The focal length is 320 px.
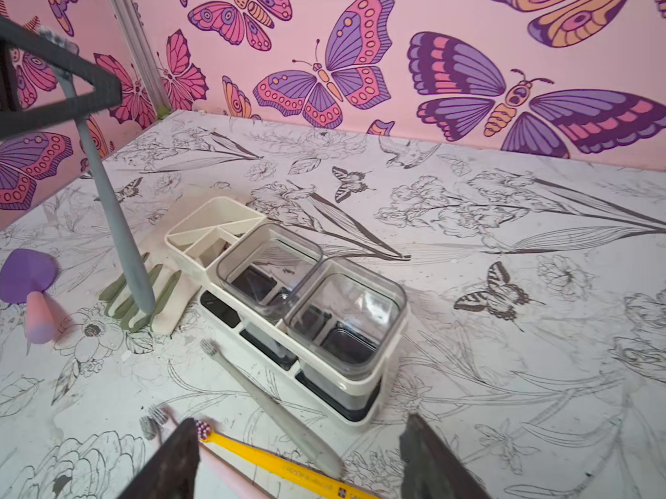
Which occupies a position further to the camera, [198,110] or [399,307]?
[198,110]

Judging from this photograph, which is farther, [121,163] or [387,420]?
[121,163]

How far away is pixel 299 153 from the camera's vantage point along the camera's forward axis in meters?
0.602

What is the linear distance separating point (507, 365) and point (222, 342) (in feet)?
0.953

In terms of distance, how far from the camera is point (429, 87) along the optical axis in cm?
58.8

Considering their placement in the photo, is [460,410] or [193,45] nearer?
[460,410]

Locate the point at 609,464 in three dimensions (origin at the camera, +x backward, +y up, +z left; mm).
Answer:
(-270, -156, -212)

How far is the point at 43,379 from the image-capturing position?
0.315 metres

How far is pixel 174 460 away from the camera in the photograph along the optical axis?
2.89 inches

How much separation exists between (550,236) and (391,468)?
33.8cm

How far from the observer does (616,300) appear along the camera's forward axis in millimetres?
371

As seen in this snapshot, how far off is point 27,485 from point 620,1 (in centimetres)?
82.5

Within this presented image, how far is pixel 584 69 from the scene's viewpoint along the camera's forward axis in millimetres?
506

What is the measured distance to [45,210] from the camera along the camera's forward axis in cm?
52.2

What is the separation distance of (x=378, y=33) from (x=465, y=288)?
17.04 inches

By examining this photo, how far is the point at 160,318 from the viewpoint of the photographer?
352mm

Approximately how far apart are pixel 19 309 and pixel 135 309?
0.177 meters

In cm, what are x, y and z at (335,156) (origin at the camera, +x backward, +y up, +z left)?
(-58.9, 15.8, 0.0)

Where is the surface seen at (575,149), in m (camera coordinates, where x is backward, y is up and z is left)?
(-0.572, 0.152, -0.392)

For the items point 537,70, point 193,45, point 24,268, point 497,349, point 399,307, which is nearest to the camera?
point 399,307

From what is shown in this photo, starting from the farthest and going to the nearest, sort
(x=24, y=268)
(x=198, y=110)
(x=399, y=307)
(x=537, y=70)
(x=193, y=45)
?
(x=198, y=110) → (x=193, y=45) → (x=537, y=70) → (x=24, y=268) → (x=399, y=307)

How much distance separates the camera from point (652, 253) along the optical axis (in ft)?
1.356

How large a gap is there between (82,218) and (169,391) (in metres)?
0.371
